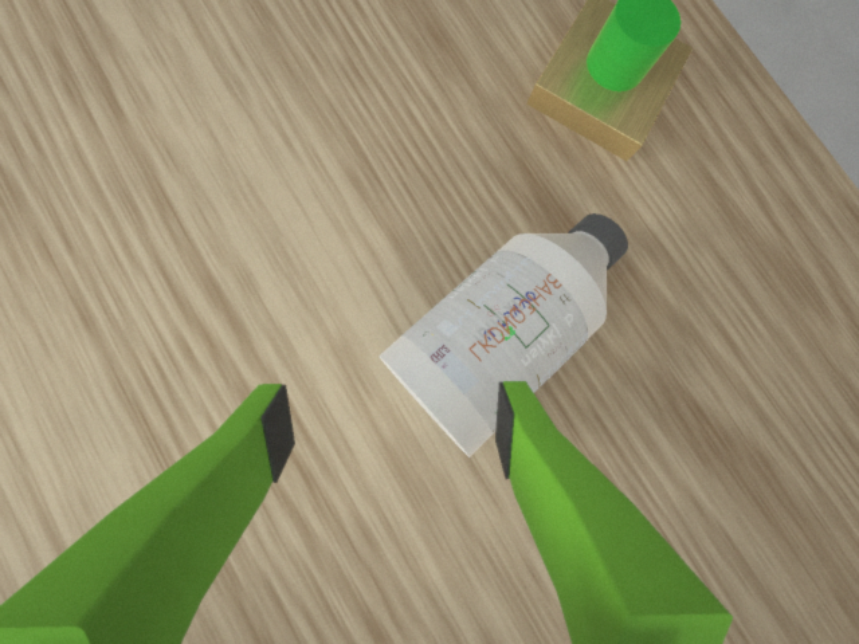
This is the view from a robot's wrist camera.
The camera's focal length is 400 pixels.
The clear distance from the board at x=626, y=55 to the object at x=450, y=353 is 0.075 metres.
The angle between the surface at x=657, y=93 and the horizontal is 0°.
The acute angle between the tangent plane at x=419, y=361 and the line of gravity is 59°.
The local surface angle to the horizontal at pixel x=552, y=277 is 8°.
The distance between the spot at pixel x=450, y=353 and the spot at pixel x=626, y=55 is 0.209 metres.
